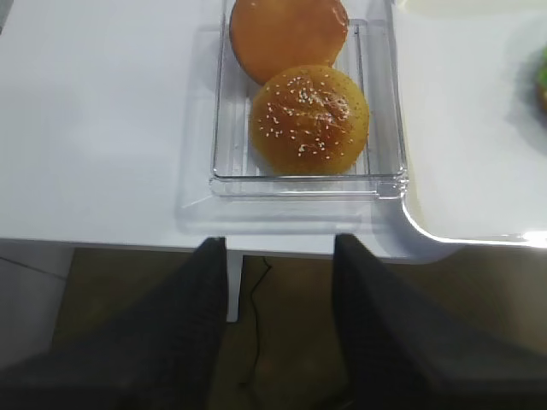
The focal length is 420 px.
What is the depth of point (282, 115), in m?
0.313
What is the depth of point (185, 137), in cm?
36.0
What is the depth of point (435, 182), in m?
0.329
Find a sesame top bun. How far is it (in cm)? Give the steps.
Position in the image: (308, 125)
Opposite edges: (249, 120), (368, 120)
Size in the image = 368 - 249 = 119 px
Physical size ≈ 9.1 cm
Distance from the camera = focal length × physical size / size in the image = 420 × 9.1 / 119 = 32.1 cm
